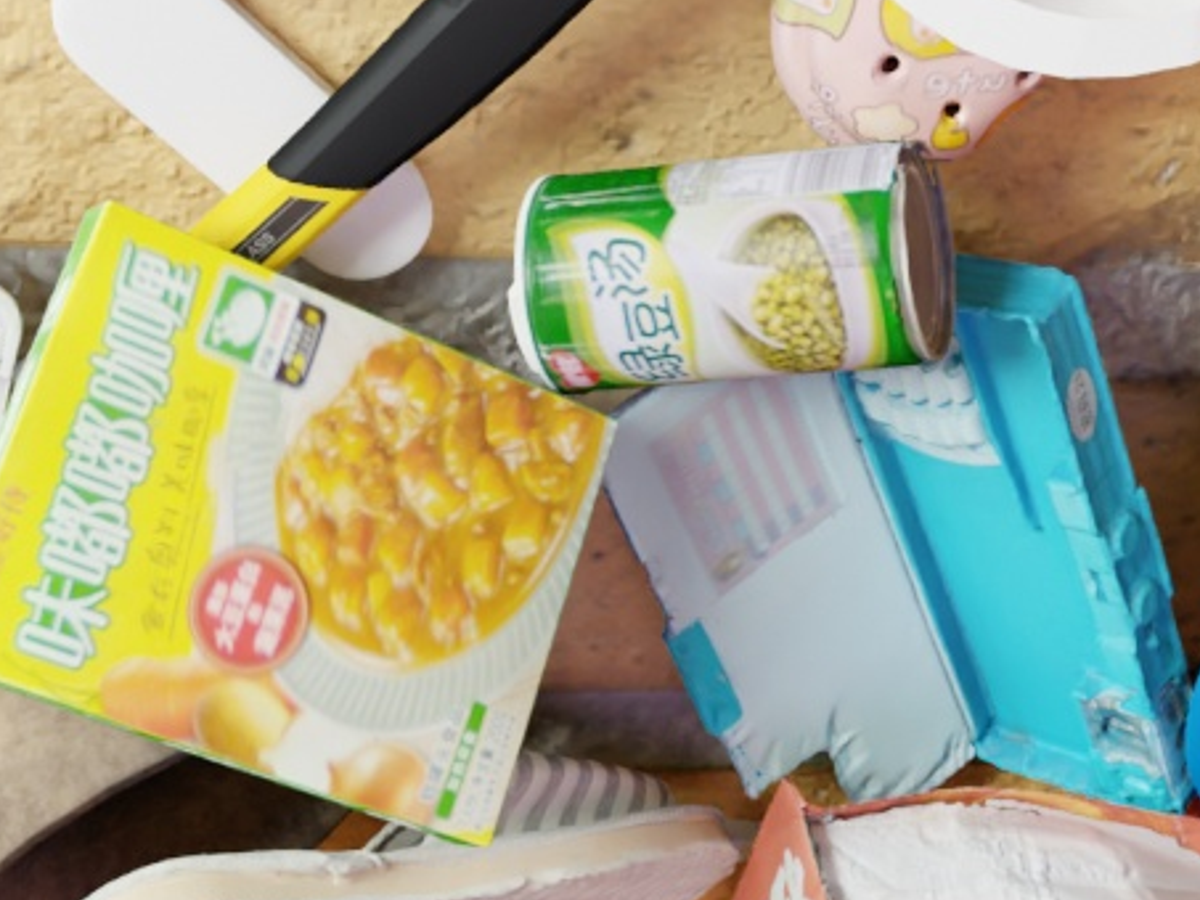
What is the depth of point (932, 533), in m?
0.78
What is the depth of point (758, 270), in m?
0.69
